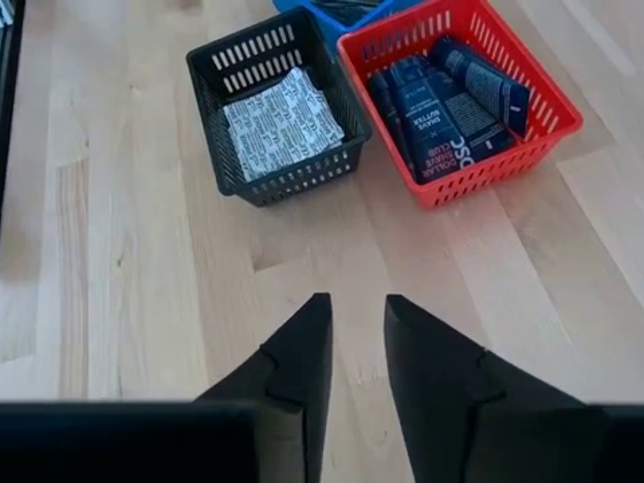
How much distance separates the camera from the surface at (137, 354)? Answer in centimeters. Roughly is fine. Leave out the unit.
32
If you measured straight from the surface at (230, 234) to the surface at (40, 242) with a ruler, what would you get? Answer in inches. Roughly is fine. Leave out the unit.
7
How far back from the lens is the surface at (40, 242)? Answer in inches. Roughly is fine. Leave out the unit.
15
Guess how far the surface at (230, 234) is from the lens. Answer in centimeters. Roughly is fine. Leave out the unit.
35
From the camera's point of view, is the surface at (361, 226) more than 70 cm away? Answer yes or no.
No
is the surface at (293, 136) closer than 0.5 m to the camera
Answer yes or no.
Yes
